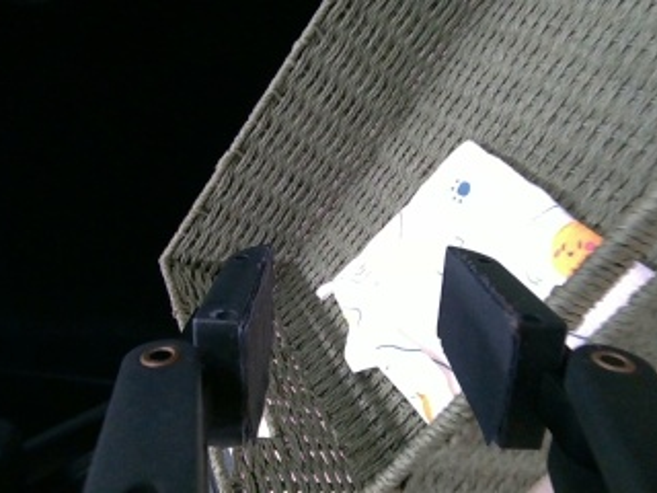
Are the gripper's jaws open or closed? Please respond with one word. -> Open
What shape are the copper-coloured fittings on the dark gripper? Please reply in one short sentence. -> The copper-coloured fittings are round and ring-shaped.
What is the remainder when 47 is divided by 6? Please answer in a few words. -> The remainder is five.
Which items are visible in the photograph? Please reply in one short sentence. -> A woven basket, a white patterned cloth and two dark gripper jaws are visible.
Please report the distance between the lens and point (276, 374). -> about 32.9 centimeters
